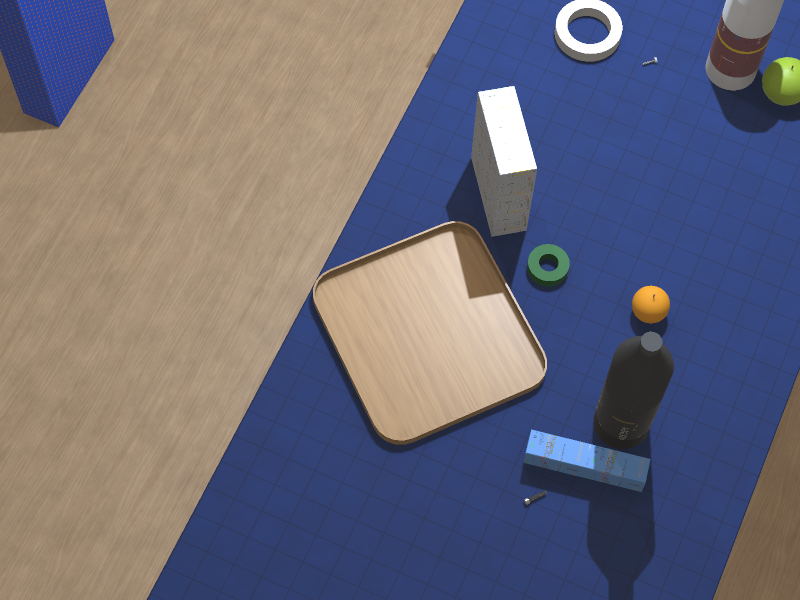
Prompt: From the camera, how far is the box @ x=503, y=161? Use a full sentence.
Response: Along the camera's viewing axis, the box @ x=503, y=161 is 2.52 m out.

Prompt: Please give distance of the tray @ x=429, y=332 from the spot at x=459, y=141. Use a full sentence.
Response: From the tray @ x=429, y=332 to the spot at x=459, y=141 it is 0.36 m.

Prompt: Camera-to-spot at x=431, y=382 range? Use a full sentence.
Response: Measured from the camera, the spot at x=431, y=382 is 2.58 m away.

